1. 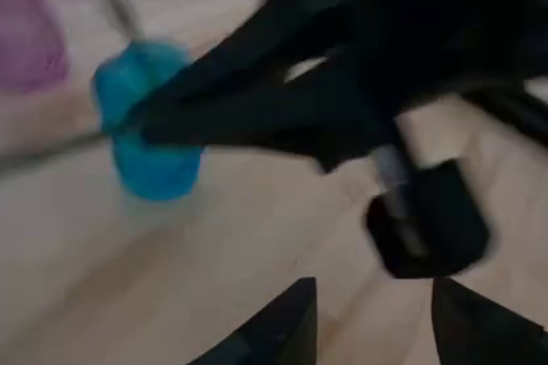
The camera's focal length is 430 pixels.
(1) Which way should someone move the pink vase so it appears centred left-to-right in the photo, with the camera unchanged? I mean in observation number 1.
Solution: Right.
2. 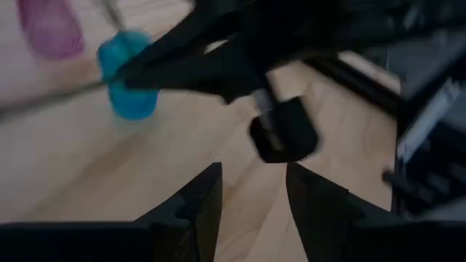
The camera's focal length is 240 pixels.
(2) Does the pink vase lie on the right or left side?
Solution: Left.
